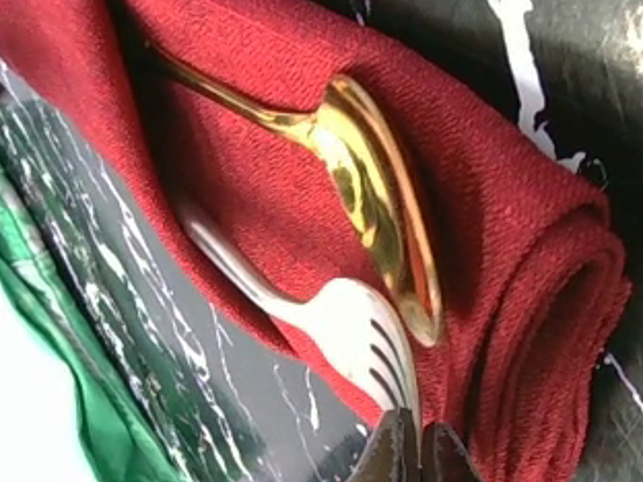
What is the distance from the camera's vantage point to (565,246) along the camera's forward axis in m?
0.126

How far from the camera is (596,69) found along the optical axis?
0.124 metres

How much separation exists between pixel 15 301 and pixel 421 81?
1.396 ft

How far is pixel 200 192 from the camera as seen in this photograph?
22.4cm

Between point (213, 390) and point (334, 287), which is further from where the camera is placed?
point (213, 390)

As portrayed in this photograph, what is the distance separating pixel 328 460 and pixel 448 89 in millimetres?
183

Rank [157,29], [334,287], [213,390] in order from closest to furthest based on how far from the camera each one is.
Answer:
[334,287] → [157,29] → [213,390]

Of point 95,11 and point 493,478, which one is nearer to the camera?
point 493,478

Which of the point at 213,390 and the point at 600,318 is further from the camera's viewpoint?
the point at 213,390

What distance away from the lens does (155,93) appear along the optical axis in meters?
0.222

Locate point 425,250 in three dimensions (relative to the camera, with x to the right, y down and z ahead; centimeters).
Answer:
(1.9, 0.2, 14.6)

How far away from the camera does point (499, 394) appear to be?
14.2 cm

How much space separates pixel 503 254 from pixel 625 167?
24 mm

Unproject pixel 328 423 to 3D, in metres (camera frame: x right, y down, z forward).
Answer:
(0.003, 0.063, 0.275)

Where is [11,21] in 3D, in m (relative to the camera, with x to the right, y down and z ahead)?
(-0.092, -0.065, 0.265)

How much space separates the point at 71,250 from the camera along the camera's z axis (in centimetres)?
48.3

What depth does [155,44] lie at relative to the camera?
210mm

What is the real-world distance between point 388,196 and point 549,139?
0.030 metres

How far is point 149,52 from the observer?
21.5 centimetres

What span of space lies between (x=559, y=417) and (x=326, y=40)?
84mm

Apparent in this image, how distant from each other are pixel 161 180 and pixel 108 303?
0.251 metres

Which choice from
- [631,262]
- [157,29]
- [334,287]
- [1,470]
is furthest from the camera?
[1,470]

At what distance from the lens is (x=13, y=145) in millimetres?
486
